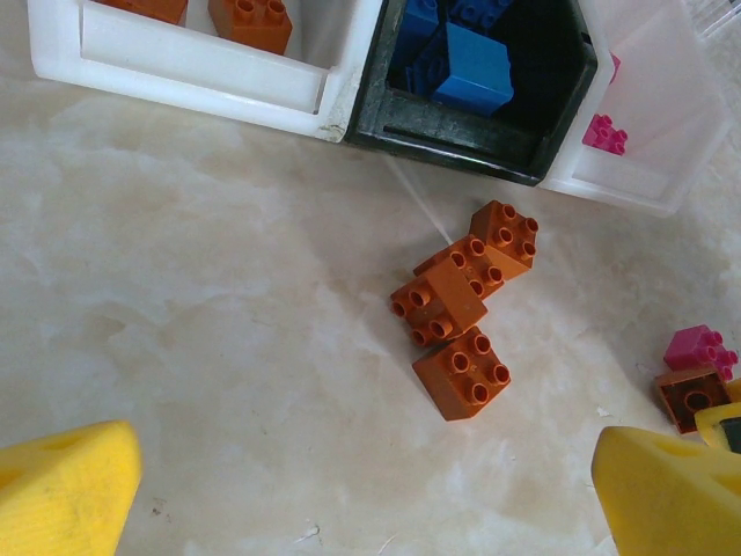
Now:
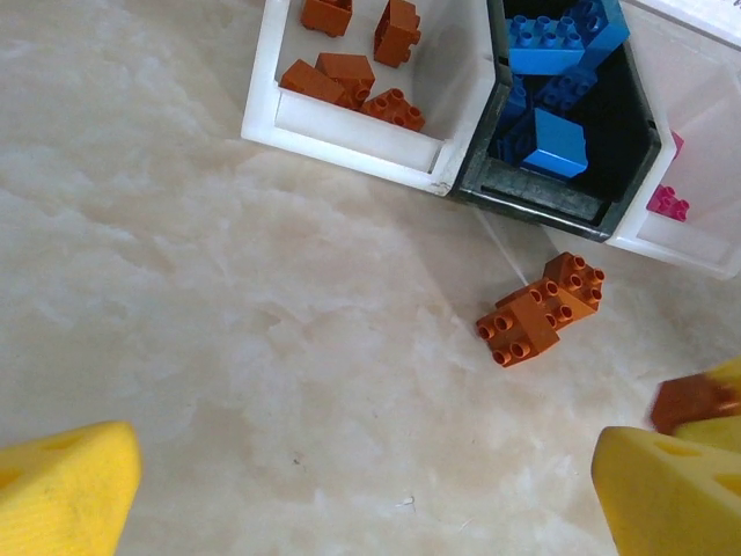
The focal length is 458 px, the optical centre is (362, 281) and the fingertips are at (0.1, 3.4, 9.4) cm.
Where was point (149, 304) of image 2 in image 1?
out of view
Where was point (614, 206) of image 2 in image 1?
[545, 142]
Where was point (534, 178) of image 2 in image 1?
[450, 113]
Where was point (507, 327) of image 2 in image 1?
[424, 302]
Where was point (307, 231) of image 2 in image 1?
[160, 201]
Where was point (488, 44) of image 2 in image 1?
out of view
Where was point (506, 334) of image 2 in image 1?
[424, 310]
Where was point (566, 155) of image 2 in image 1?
[487, 82]
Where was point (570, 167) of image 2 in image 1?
[492, 97]
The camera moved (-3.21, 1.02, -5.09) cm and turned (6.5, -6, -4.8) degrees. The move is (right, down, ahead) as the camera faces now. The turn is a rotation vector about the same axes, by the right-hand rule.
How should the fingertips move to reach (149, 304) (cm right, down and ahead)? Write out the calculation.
In image 1: out of view, so can't triangulate
Depth: about 20.8 cm
Right of the camera = (x - centre x) * depth / focal length = (149 - 362) * 20.8 / 458 = -9.7 cm
Down from the camera = (y - centre y) * depth / focal length = (304 - 281) * 20.8 / 458 = 1.0 cm
From the fingertips = (right, down, depth) - fingertips = (-9.7, 1.0, 20.8) - (0.1, 3.4, 9.4) = (-9.8, -2.4, 11.4) cm
Would the fingertips close on that exact spot? no
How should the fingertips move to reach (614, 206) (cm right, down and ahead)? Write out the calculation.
In image 1: (545, 142)
Lens distortion: small
Corrected for the turn = (545, 142) rotated by (-6.5, 6, 4.8) degrees = (607, 210)
Shift in x = 607 - 614 = -7 px, too small to triangulate
Depth: about 28.9 cm
Right of the camera: about 16.1 cm
Down from the camera: about -4.8 cm
From the fingertips = (right, down, depth) - fingertips = (16.1, -4.8, 28.9) - (0.1, 3.4, 9.4) = (16.0, -8.2, 19.5) cm
Would the fingertips close on that exact spot? no
